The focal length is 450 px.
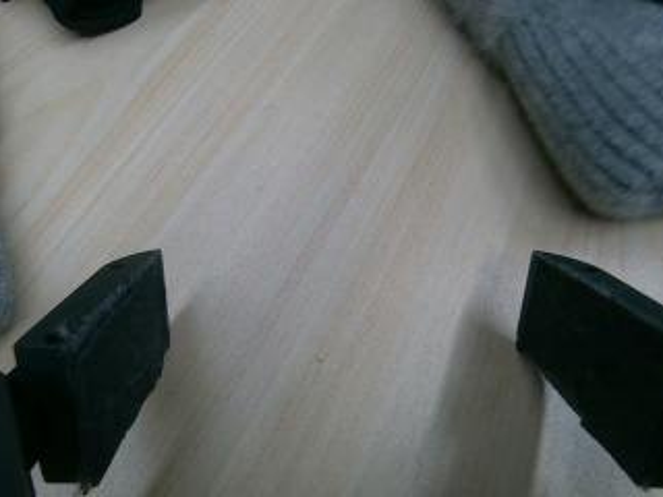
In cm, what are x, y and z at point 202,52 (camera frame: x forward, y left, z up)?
(14.9, 4.4, 6.6)

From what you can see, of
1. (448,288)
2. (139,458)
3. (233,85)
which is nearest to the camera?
(139,458)

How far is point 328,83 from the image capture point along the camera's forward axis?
0.146 metres

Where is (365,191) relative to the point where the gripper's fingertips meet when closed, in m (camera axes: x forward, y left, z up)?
(0.013, -0.007, 0.024)

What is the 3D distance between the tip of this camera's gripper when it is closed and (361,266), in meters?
0.006

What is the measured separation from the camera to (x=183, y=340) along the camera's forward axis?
0.104 metres

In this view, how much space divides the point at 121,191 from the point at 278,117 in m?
0.051

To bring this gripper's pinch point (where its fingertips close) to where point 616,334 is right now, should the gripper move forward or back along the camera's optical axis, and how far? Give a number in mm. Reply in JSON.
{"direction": "back", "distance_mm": 43}

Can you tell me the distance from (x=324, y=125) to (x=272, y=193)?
0.029 metres

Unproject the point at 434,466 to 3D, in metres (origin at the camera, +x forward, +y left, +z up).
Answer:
(0.096, -0.021, -0.046)

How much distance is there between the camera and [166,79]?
14.2 cm

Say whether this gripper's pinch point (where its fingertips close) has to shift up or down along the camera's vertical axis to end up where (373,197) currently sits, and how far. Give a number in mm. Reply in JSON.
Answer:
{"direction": "up", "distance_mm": 22}

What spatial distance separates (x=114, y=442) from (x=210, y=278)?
0.163ft

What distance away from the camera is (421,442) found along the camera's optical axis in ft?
0.321

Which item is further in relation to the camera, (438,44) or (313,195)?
(438,44)

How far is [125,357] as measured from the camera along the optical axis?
2.76 inches

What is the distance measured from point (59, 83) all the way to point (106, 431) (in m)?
0.122

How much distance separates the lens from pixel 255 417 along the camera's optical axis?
0.320 feet

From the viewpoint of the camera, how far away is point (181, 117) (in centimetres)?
13.6

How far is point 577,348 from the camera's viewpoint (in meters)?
0.080

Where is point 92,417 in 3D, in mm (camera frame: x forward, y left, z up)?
(61, 34, -24)

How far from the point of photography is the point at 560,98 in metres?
0.128

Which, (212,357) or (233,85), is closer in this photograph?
(212,357)

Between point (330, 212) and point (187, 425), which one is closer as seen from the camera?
point (187, 425)

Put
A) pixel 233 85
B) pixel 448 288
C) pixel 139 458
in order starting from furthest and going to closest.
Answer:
pixel 233 85
pixel 448 288
pixel 139 458

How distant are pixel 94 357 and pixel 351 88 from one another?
11.5 cm
